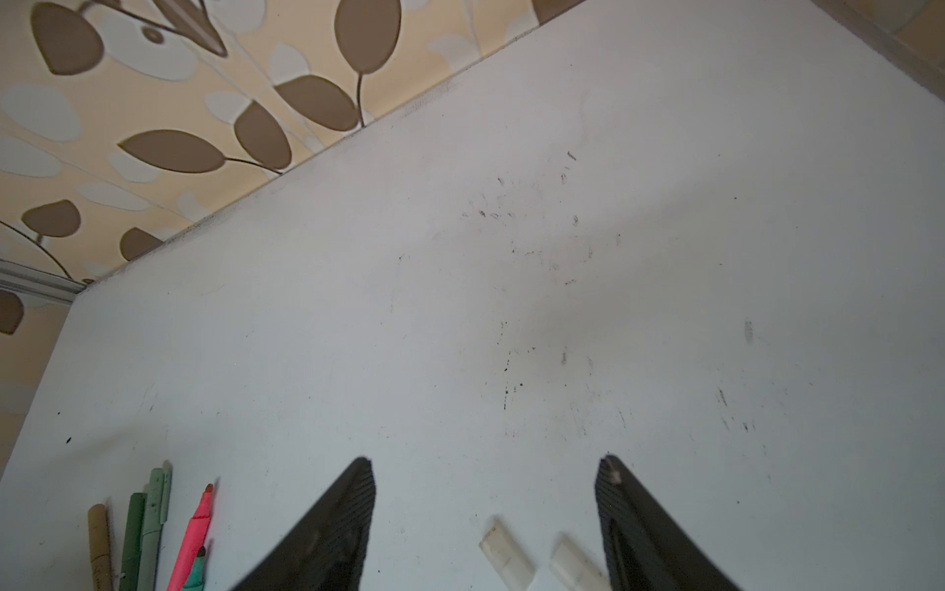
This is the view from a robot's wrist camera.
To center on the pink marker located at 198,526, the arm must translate left.
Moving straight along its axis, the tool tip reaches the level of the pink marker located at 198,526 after 11.9 centimeters.
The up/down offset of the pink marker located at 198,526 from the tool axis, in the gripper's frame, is 23.1 centimeters down.
